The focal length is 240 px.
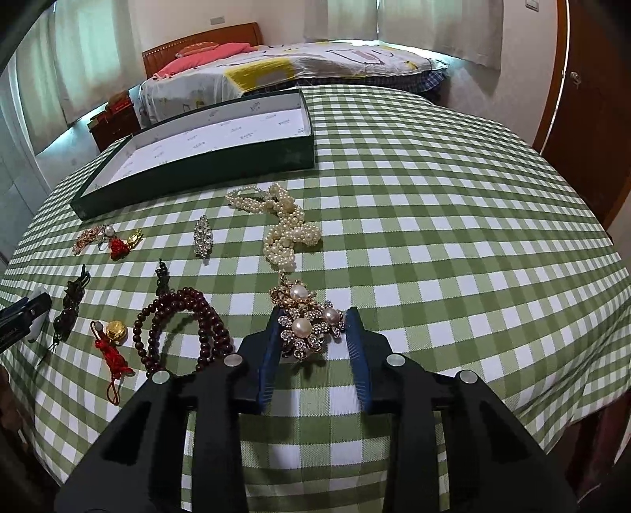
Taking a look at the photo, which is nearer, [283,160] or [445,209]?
[445,209]

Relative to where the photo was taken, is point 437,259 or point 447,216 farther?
point 447,216

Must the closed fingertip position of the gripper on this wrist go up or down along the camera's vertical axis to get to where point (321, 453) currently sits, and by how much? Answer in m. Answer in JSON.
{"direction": "down", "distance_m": 0.053}

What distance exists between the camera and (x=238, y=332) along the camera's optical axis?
0.418ft

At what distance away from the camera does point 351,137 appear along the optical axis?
271 mm

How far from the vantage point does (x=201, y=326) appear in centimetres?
12.0

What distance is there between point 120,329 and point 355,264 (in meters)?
0.168

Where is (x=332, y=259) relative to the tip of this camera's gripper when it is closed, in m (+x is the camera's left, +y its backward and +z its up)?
(-0.010, -0.026, 0.033)

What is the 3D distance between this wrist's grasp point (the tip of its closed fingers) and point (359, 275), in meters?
0.039

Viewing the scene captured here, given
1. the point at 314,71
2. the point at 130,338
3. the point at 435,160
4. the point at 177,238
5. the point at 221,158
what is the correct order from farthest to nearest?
the point at 314,71, the point at 435,160, the point at 221,158, the point at 177,238, the point at 130,338

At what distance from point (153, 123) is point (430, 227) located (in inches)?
86.49

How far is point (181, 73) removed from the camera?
1272 millimetres

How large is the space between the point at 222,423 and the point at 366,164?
23.5cm

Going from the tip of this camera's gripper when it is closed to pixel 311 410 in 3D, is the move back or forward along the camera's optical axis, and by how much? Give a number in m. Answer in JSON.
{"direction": "back", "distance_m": 0.031}

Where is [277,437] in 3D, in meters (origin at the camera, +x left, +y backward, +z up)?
(0.018, -0.089, -0.085)

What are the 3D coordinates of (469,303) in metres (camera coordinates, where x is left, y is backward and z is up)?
(-0.096, -0.129, -0.031)

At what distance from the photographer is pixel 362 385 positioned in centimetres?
7.5

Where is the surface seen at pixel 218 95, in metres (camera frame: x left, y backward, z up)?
(0.276, -0.540, 0.449)

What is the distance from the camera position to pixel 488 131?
322 mm

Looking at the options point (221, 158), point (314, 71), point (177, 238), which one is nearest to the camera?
point (177, 238)

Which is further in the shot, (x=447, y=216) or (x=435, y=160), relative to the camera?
(x=435, y=160)

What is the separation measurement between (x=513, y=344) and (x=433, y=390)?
0.097 metres

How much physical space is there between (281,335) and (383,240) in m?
0.100

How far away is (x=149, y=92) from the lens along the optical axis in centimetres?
121.2

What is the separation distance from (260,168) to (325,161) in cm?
6.6

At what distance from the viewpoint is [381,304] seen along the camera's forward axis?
13.4cm

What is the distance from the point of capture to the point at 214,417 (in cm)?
5.0
